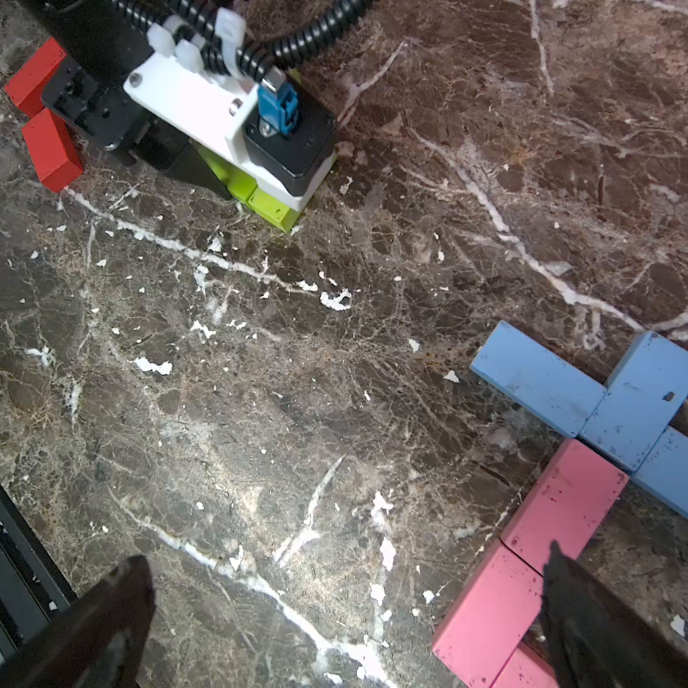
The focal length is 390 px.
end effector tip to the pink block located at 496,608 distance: 13 centimeters.
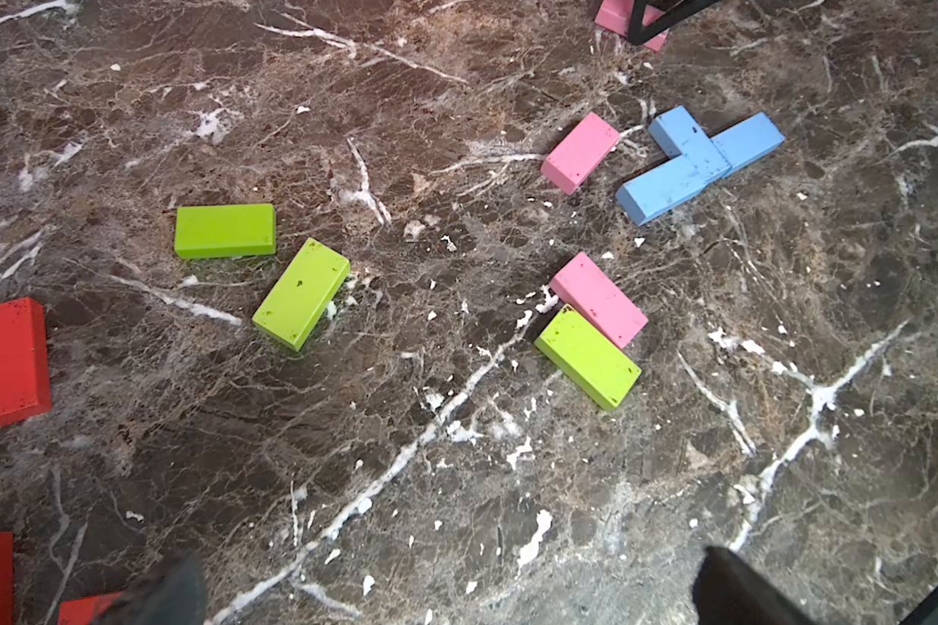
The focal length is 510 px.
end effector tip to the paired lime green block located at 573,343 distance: 23 centimeters.
